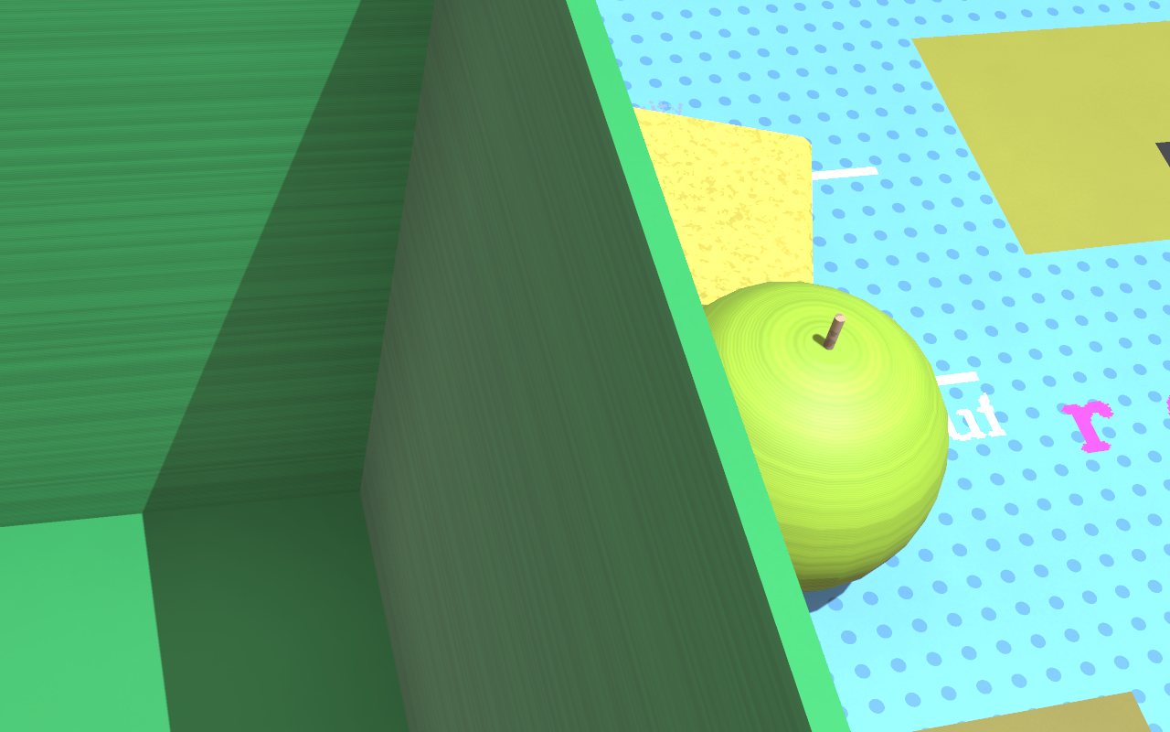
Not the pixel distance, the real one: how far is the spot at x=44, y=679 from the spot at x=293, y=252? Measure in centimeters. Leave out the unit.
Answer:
11.5
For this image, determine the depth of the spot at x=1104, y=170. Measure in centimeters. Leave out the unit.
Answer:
62.3
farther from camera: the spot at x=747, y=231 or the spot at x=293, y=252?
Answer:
spot at x=747, y=231
